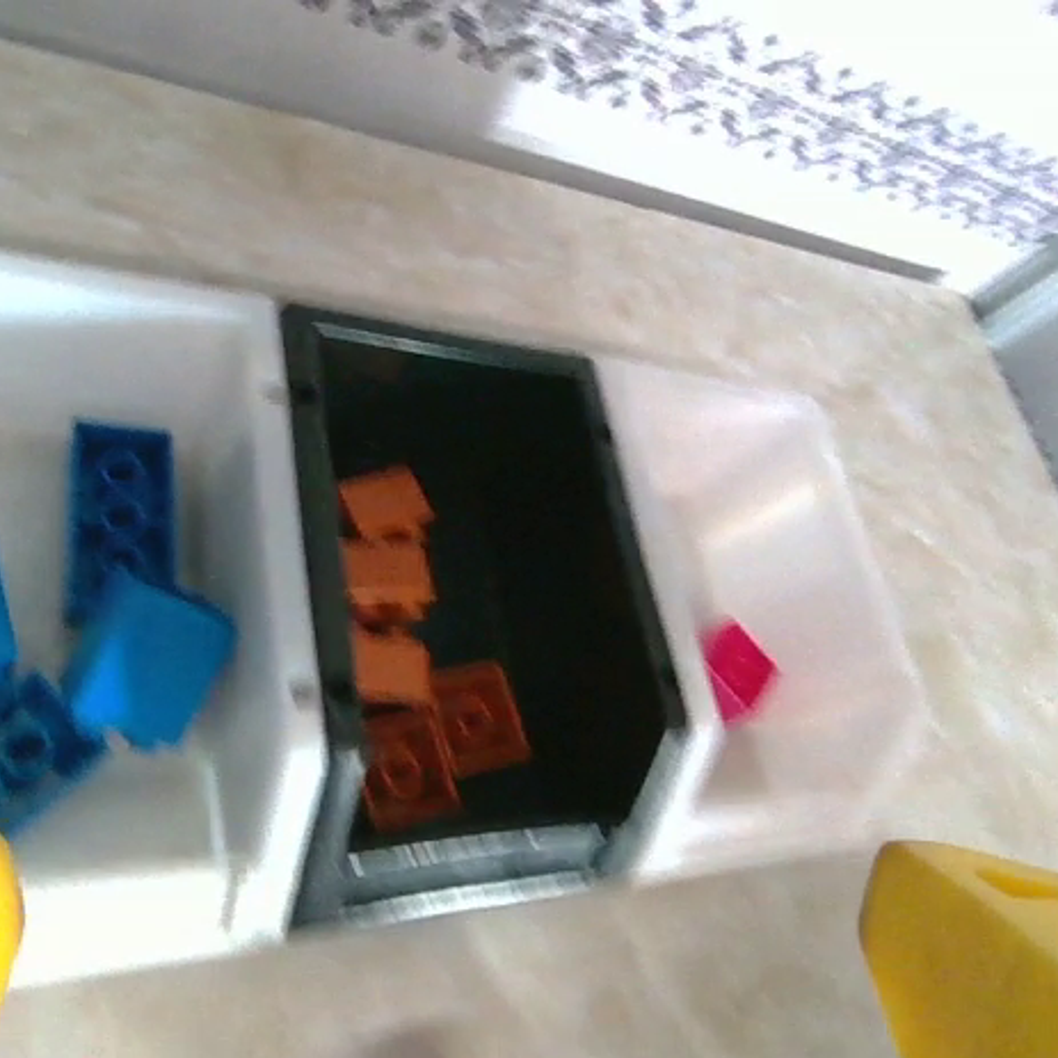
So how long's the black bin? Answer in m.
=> About 0.184 m.
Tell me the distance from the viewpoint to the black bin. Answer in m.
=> About 0.346 m.
